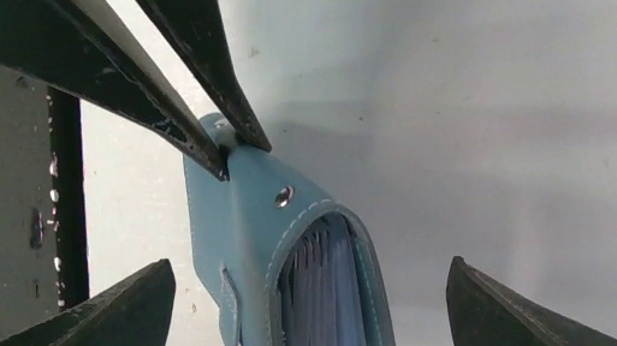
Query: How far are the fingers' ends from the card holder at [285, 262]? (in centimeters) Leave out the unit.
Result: 1.5
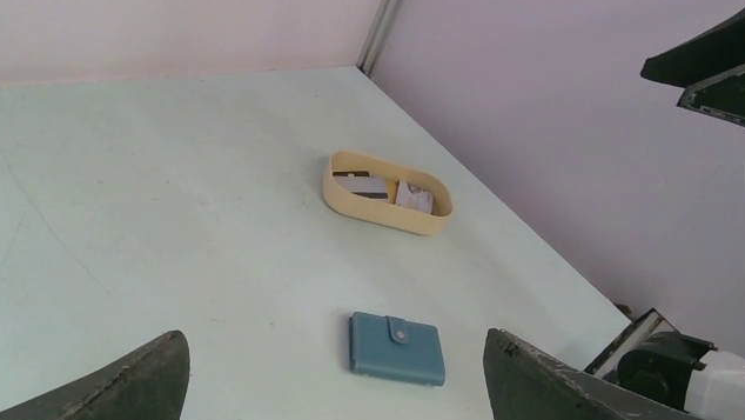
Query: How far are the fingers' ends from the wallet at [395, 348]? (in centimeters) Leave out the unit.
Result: 40.7
